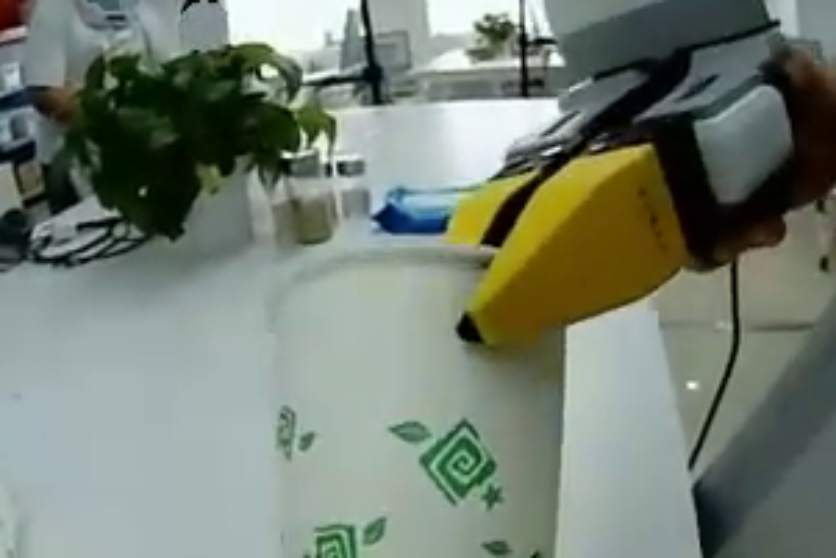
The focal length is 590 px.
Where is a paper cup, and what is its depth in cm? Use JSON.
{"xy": [412, 434], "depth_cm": 10.5}
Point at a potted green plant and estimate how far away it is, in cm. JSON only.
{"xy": [165, 131], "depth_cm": 63.6}
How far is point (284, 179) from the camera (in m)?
0.772
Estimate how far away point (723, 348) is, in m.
1.841
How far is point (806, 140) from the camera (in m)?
0.184
